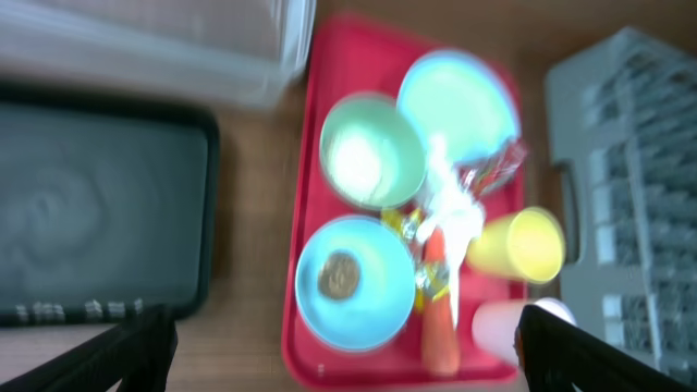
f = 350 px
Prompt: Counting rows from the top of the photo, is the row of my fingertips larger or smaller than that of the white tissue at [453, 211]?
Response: larger

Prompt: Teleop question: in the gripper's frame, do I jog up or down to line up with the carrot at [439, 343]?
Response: down

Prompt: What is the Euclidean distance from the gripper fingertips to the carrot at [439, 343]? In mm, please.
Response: 296

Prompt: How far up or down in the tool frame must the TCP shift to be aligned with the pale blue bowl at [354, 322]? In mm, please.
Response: 194 down

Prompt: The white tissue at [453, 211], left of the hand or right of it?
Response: right

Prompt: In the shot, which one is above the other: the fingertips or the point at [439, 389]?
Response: the fingertips

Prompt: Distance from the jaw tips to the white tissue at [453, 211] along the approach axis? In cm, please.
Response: 25.9

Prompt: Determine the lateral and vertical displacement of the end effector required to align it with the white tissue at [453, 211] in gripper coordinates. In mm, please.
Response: 111 right, 107 down

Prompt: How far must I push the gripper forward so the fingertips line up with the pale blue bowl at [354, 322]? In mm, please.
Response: 189

